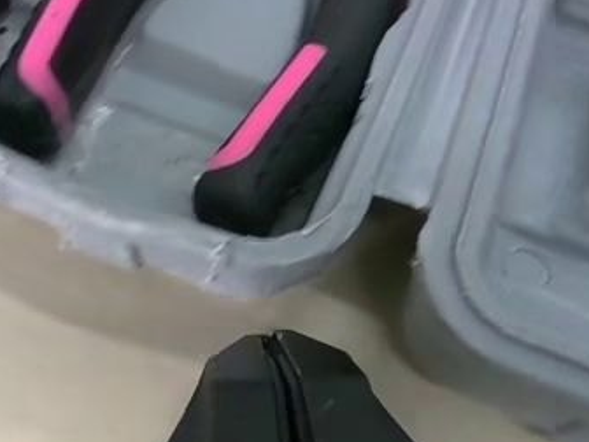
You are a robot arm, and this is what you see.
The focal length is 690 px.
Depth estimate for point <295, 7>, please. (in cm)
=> 12.3 centimetres.
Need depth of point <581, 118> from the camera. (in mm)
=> 116 millimetres.
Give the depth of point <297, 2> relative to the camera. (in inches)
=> 4.9 inches.
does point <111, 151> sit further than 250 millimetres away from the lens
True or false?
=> False.
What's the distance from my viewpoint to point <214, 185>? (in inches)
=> 3.7 inches.
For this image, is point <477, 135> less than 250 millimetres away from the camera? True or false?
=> True.
